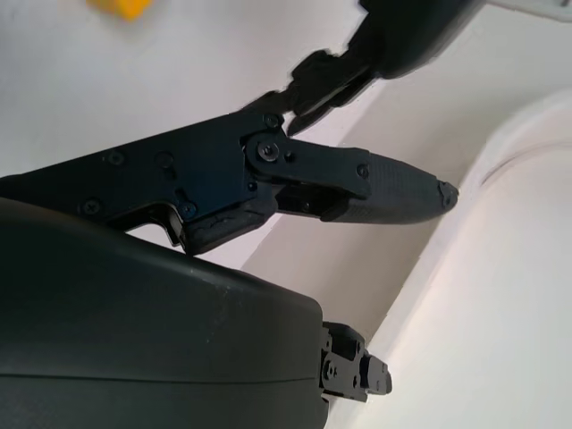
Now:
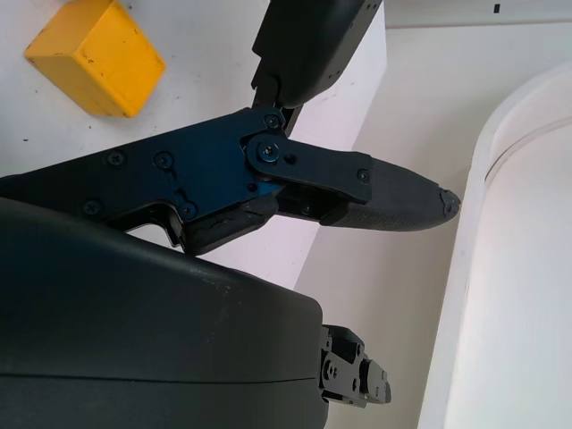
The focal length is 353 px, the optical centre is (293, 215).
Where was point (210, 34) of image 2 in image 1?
out of view
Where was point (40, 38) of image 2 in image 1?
out of view
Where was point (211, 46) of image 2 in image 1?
out of view
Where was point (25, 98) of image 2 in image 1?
out of view
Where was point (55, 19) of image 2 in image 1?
out of view
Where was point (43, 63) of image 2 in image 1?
out of view
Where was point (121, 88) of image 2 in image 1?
out of view
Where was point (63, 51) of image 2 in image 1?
out of view
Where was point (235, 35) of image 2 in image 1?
out of view
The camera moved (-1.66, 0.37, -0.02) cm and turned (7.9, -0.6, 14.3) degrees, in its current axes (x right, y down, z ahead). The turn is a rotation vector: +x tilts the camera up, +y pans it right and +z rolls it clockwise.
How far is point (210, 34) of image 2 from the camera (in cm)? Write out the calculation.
Same point in image 1: out of view, so can't triangulate
Depth by eye ≈ 35.9 cm
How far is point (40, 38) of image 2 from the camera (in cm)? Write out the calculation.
Same point in image 1: out of view, so can't triangulate
Depth by eye ≈ 21.5 cm
